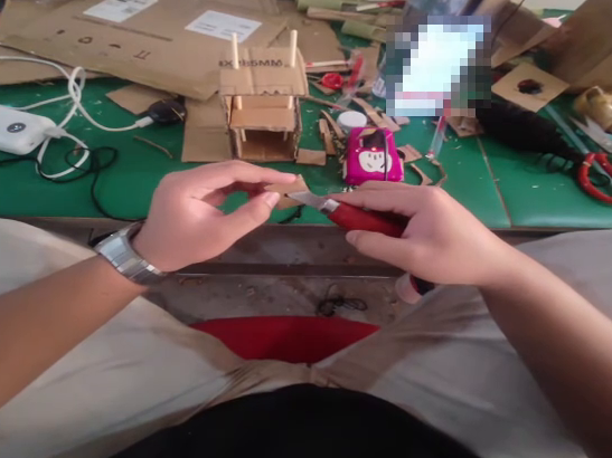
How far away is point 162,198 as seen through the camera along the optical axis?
255 mm

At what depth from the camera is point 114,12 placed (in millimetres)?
494

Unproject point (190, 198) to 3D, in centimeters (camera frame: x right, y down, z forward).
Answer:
(-8.5, -3.0, 25.2)

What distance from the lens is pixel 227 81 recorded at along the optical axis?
28.9 cm

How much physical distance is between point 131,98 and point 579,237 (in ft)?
1.974

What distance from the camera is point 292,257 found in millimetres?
1099

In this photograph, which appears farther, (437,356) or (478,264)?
(437,356)

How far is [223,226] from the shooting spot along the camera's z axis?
0.257 metres

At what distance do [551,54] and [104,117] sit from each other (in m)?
0.730

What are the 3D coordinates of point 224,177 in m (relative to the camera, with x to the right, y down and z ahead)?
(-0.061, -0.051, 0.252)

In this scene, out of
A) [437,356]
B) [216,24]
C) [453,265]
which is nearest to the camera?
[453,265]

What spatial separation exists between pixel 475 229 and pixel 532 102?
421mm

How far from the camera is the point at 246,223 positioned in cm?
25.9

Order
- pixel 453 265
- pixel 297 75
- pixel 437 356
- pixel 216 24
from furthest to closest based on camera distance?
pixel 216 24, pixel 437 356, pixel 297 75, pixel 453 265

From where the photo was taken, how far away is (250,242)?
110.8 cm

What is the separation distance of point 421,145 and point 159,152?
34.0cm

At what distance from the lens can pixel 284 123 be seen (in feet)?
1.161

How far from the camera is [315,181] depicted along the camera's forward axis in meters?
0.424

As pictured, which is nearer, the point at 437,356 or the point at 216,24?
the point at 437,356

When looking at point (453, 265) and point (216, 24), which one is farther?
point (216, 24)

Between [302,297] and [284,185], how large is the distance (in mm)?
860

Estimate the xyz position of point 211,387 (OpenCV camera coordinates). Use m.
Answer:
(-0.104, 0.223, 0.418)

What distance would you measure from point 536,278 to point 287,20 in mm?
611
